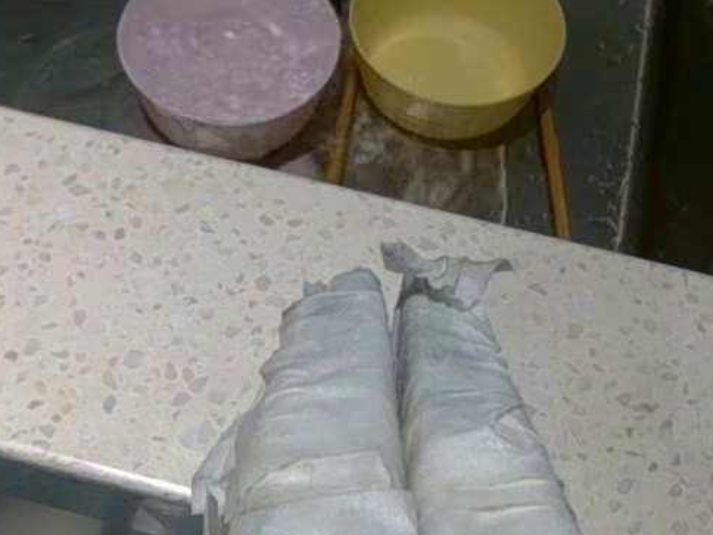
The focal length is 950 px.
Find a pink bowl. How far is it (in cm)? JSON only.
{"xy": [227, 47], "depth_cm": 51.9}
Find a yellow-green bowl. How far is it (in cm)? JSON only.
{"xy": [455, 31], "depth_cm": 56.5}
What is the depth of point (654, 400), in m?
0.23
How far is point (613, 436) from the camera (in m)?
0.23
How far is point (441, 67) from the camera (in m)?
0.56
